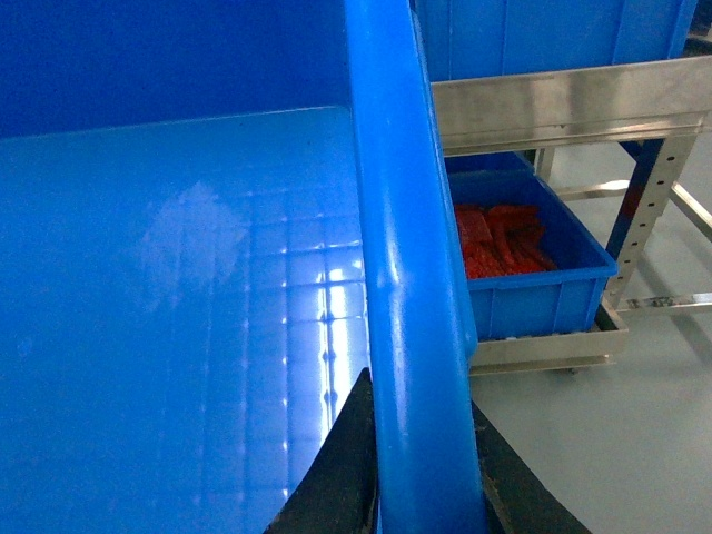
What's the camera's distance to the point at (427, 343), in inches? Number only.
3

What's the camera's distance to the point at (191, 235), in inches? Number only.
11

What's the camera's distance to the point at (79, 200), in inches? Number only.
11

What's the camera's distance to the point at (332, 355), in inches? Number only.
9

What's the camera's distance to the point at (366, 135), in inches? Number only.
4

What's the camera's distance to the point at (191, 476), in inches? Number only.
9

